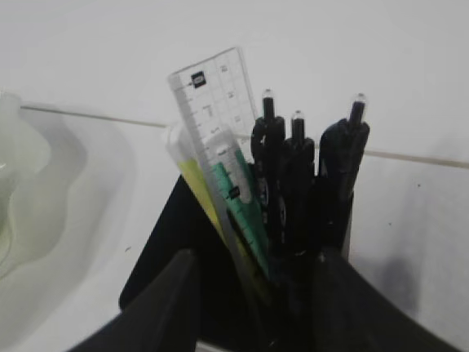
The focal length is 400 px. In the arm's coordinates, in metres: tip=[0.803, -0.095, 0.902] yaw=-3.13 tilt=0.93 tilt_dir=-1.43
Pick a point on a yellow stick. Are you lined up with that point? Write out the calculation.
Yellow stick: at (199, 179)
Spot straight below the gripper: (289, 322)
Offset right in the image ≈ -0.025 m
Offset up in the image ≈ 0.041 m
Image right, in the arm's axes = (cos(yaw), sin(yaw)) = (cos(-3.13), sin(-3.13)) = (-1.000, -0.012)
Image up, in the arm's axes = (-sin(yaw), cos(yaw)) = (0.012, -1.000)
Move = offset right · image right + offset up · image up = -0.025 · (-1.000, -0.012) + 0.041 · (0.012, -1.000) = (0.025, -0.041) m
Target = tip + move = (0.803, -0.095) + (0.025, -0.041) = (0.828, -0.136) m
Distance to move = √(0.025² + (-0.041)²) = 0.048 m
Lined up (within 0.02 m)? 0.048 ≥ 0.02, so no
